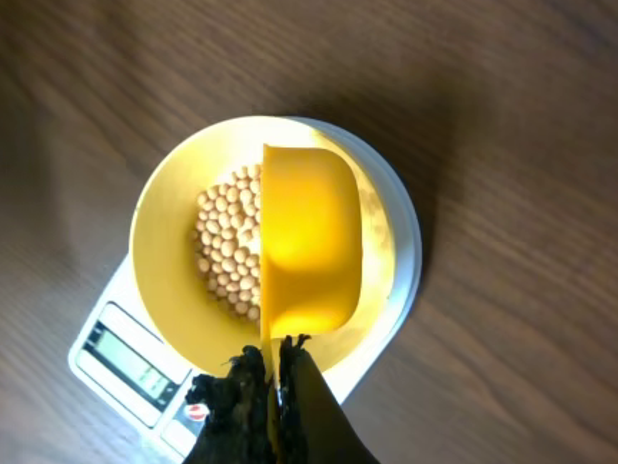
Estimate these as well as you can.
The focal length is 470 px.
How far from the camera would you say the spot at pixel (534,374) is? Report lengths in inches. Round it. It's roughly 11 in from the lens.
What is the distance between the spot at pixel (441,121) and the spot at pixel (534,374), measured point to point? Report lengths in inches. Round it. approx 6 in
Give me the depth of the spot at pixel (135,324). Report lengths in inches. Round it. I'd estimate 11 in.
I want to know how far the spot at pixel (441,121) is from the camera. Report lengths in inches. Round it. Approximately 11 in.
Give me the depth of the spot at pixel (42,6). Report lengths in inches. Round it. 12 in.
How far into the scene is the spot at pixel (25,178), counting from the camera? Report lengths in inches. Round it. The camera is 12 in from the spot at pixel (25,178).
